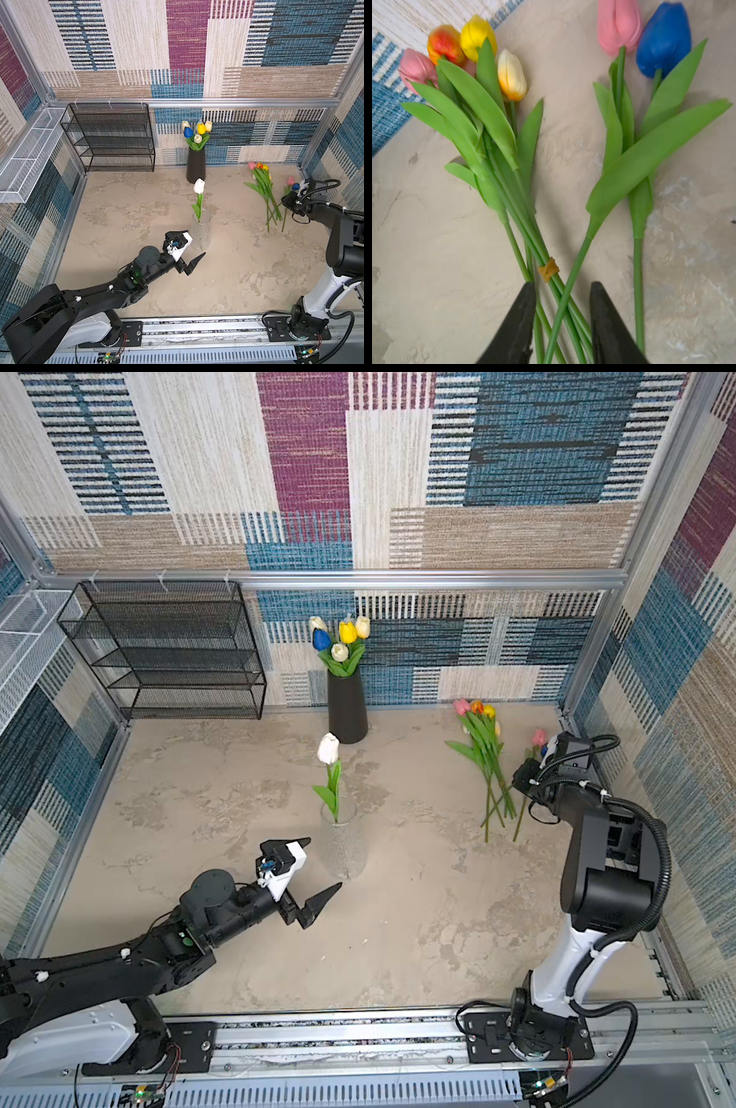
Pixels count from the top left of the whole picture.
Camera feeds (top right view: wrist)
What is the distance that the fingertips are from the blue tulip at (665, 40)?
14.9 centimeters

